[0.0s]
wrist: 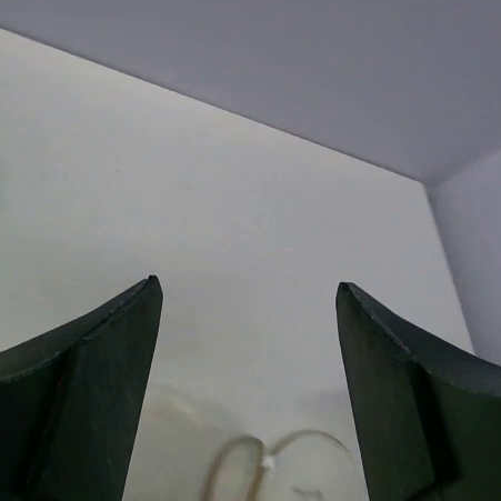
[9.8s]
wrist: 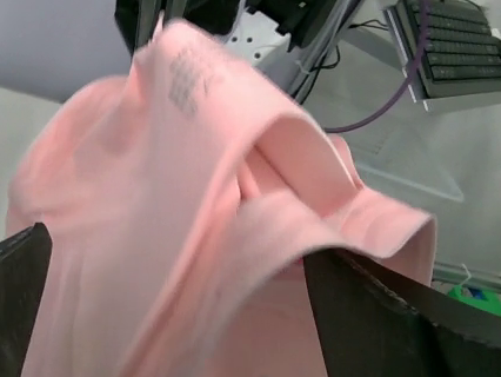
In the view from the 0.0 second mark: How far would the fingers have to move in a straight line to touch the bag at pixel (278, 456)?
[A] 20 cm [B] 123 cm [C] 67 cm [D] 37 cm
[D]
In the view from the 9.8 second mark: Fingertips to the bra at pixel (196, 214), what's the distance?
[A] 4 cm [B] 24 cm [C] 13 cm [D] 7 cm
[A]
